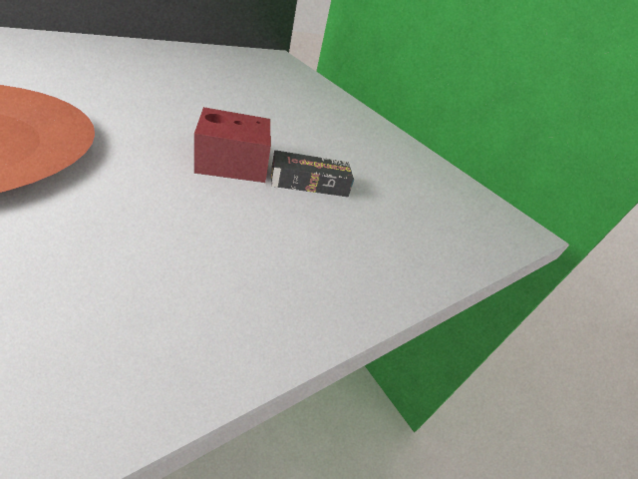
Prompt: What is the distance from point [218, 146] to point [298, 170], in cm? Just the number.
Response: 10

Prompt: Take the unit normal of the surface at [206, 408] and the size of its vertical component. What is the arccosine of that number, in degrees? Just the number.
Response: 0

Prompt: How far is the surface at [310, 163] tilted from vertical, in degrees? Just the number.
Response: 90

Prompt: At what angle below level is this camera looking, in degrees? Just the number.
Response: 39

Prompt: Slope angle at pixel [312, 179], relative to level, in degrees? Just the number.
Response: 89

